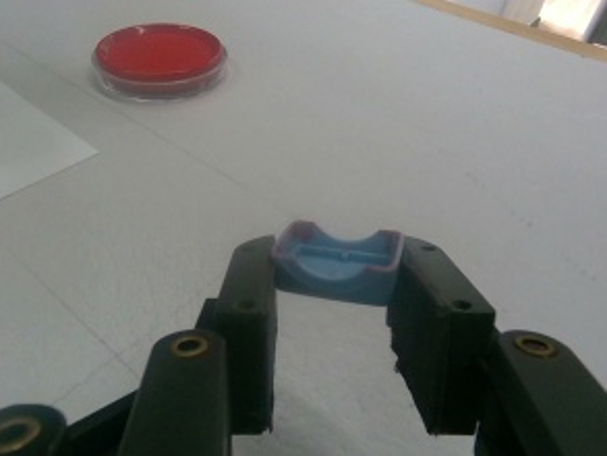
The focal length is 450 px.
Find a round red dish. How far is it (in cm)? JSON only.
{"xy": [158, 61], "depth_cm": 26.7}
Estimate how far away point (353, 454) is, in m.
0.13
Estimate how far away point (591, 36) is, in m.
1.37
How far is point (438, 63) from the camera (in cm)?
31.6
